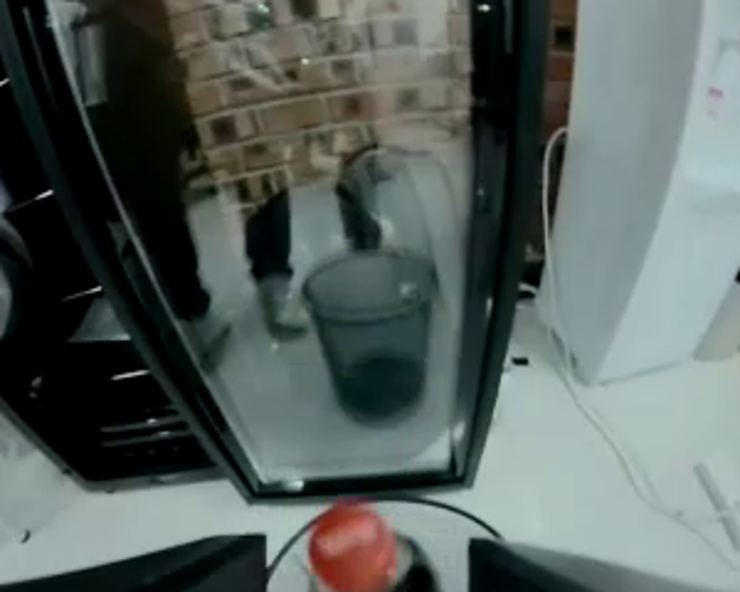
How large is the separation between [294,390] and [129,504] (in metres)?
0.479

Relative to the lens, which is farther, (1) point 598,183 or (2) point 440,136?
(1) point 598,183

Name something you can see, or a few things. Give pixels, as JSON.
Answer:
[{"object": "water dispenser", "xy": [679, 119]}, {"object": "red cap", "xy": [353, 556]}]

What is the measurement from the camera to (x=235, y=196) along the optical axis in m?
0.301

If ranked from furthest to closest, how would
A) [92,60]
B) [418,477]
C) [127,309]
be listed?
[418,477] → [127,309] → [92,60]

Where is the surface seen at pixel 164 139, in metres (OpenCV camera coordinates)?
(-0.158, -0.127, 0.267)

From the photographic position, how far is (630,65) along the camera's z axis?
478 mm

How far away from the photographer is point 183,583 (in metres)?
0.052

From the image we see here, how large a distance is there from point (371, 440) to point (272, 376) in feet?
0.598

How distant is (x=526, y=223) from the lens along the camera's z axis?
0.961 feet

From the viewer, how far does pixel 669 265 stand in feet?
1.770

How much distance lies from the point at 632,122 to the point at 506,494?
628 millimetres

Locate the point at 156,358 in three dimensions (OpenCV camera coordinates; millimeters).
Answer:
(-218, 59, 346)

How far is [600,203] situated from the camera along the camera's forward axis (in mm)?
619

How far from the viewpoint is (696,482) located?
1.620 ft

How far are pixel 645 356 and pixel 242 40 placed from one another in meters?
0.834

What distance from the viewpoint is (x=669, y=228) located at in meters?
0.498

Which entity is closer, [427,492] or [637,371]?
[427,492]
